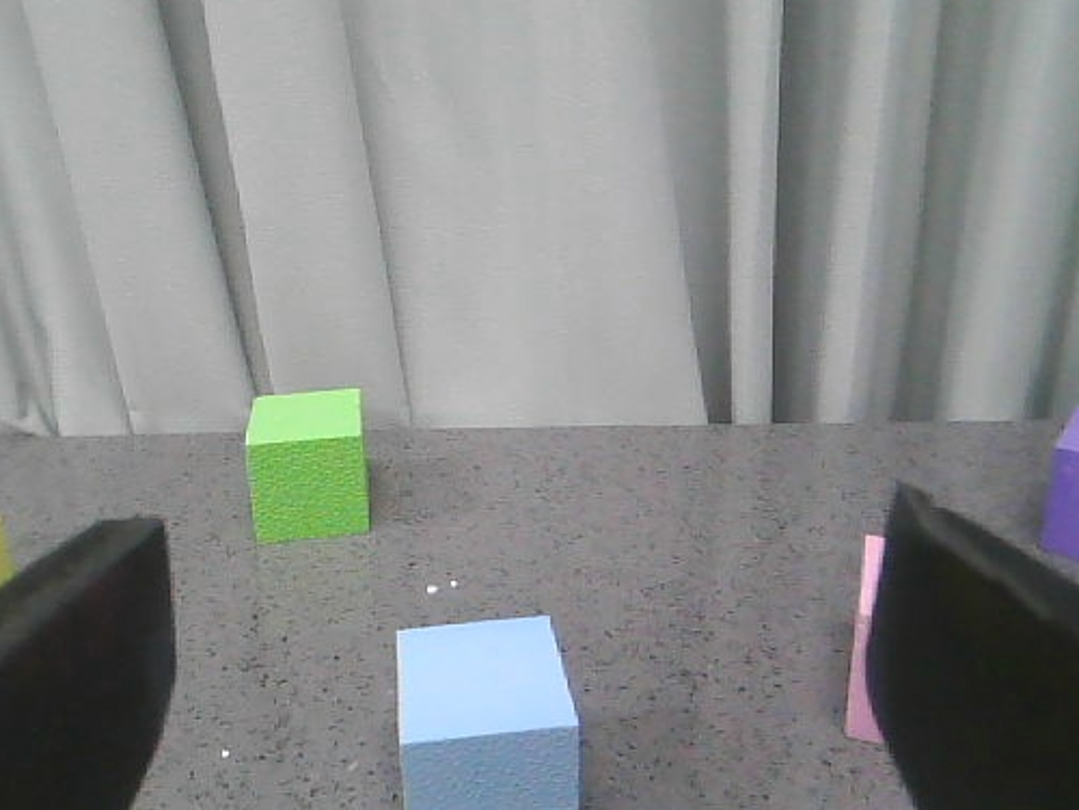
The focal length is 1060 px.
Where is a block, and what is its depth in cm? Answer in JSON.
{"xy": [484, 705], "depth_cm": 36.7}
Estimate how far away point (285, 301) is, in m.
0.657
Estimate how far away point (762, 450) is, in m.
0.659
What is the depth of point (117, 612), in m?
0.089
